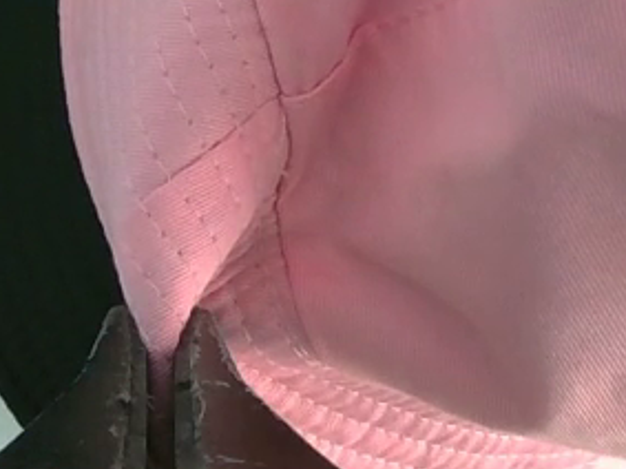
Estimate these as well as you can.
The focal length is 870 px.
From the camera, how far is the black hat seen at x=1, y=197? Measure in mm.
197 millimeters.
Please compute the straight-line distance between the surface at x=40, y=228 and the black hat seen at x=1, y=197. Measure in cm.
1.2 centimeters.
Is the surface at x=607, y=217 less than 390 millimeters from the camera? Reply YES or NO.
YES.
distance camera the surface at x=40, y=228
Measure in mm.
196 millimeters.
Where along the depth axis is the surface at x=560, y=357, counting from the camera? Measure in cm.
17.1 centimeters.
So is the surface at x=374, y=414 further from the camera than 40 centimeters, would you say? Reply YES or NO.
NO.
